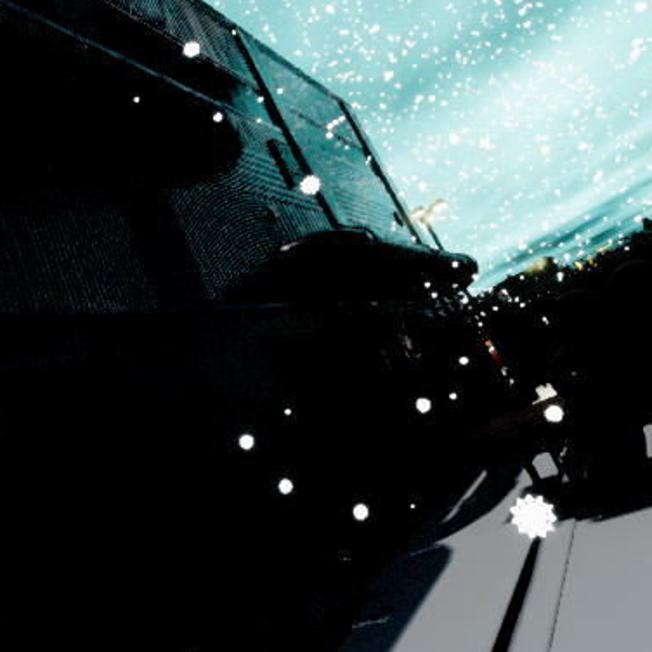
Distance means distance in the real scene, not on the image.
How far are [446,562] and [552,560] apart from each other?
1.68 m

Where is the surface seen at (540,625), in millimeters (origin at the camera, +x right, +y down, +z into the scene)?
(2157, 3056, 6294)

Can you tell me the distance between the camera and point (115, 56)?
25.9 ft

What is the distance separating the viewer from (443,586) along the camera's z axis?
26.4ft

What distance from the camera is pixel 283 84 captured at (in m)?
18.6

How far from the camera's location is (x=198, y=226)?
32.2 ft

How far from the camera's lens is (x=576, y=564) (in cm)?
762

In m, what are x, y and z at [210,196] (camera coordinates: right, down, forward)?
(-2.35, -2.62, 10.70)

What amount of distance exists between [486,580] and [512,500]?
3.60 m

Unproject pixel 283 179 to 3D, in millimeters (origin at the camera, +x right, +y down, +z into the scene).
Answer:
(-1203, -3930, 14320)

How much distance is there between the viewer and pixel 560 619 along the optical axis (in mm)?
6403

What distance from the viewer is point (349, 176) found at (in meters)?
19.6

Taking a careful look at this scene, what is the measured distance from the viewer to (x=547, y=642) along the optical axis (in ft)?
19.5

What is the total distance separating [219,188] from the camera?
36.6ft
